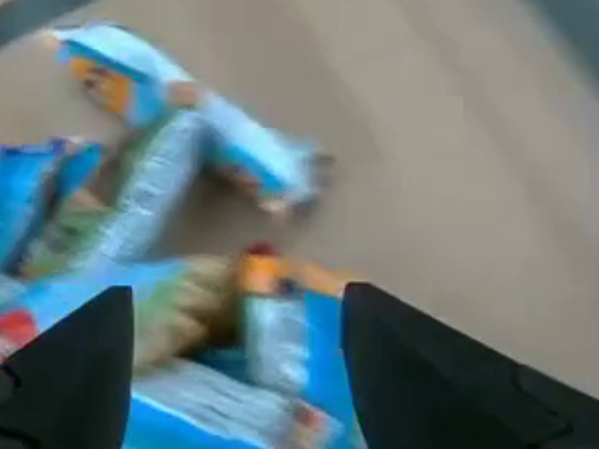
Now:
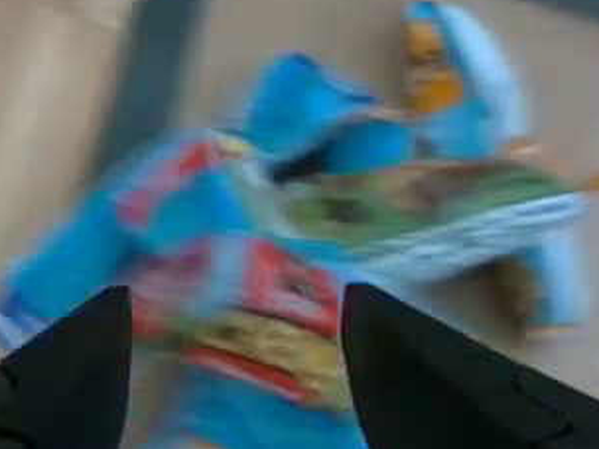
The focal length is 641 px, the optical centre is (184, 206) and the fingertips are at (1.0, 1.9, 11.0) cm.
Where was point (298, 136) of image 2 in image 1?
[20, 210]
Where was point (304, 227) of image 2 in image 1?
[37, 272]
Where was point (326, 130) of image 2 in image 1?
[37, 189]
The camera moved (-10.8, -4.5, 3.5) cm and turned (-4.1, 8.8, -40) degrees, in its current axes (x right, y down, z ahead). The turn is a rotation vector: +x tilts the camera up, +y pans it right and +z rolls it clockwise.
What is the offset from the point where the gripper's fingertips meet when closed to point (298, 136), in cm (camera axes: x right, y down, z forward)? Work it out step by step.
In image 1: (20, 210)
Lens distortion: small
Corrected for the turn = (20, 210) rotated by (4.1, -8.8, 40) degrees = (-29, 20)
Shift in x = -29 - 298 = -327 px
Pixels from centre = -29 - 184 = -213 px
Depth = (focal length * move right - pixels from centre * move ahead) / shift = (641 * (-10.8) - (-213) * 3.5) / (-327) = (-6922.8 - (-745.5)) / (-327) = -6177.3 / (-327) = 18.9 cm
Right of the camera = (x - centre x) * depth / focal length = (298 - 184) * 18.9 / 641 = 3.4 cm
Down from the camera = (y - centre y) * depth / focal length = (136 - 206) * 18.9 / 641 = -2.1 cm
Offset = (right, down, depth) - fingertips = (3.4, -2.1, 18.9) - (1.0, 1.9, 11.0) = (2.4, -4.0, 7.9) cm
Would the fingertips close on that exact spot? no
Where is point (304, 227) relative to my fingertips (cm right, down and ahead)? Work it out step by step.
In image 1: (37, 272)
Lens distortion: small
Corrected for the turn = (37, 272) rotated by (4.1, -8.8, 40) degrees = (-56, 82)
Shift in x = -56 - 304 = -360 px
Pixels from centre = -56 - 184 = -240 px
Depth = (focal length * move right - pixels from centre * move ahead) / shift = (641 * (-10.8) - (-240) * 3.5) / (-360) = (-6922.8 - (-840)) / (-360) = -6082.8 / (-360) = 16.9 cm
Right of the camera = (x - centre x) * depth / focal length = (304 - 184) * 16.9 / 641 = 3.2 cm
Down from the camera = (y - centre y) * depth / focal length = (227 - 206) * 16.9 / 641 = 0.6 cm
Offset = (right, down, depth) - fingertips = (3.2, 0.6, 16.9) - (1.0, 1.9, 11.0) = (2.2, -1.3, 5.9) cm
Would the fingertips close on that exact spot? no
